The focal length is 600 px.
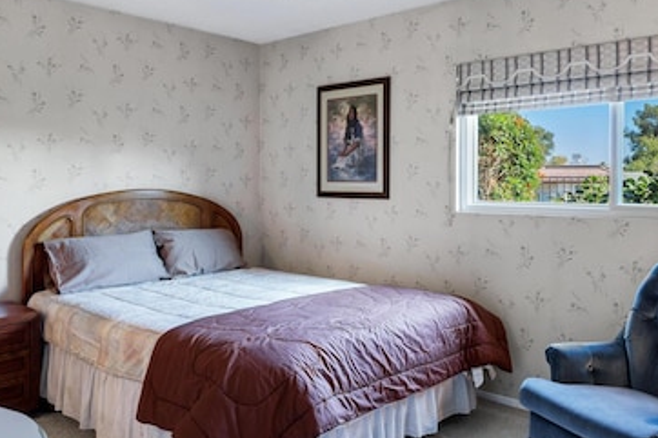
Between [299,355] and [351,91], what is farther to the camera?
[351,91]

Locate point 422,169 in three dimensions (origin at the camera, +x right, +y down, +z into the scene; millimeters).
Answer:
(632, -332, 3948)

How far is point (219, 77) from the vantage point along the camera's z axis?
186 inches

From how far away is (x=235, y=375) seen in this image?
7.79ft

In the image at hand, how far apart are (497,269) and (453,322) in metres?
0.57

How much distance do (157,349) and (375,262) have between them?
1.93 meters

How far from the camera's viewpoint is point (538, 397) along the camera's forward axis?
2.48 m

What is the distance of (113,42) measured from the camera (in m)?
4.12

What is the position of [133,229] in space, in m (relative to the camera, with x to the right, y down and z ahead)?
(-1.36, 0.07, 4.24)

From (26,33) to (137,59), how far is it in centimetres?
73

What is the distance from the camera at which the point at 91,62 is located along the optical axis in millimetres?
4027

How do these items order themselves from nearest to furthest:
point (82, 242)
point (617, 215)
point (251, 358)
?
point (251, 358)
point (617, 215)
point (82, 242)

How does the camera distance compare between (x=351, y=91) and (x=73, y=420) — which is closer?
(x=73, y=420)

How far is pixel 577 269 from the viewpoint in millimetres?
3223

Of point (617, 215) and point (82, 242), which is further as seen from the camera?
point (82, 242)

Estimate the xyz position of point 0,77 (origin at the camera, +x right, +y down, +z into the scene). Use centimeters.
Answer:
(-197, -86, 364)

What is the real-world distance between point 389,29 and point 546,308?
212cm

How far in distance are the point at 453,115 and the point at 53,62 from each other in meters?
2.58

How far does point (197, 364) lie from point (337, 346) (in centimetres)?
59

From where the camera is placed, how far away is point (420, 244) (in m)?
3.98

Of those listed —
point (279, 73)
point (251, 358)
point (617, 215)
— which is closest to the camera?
point (251, 358)

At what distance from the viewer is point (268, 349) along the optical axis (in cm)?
247

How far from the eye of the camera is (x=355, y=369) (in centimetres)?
259
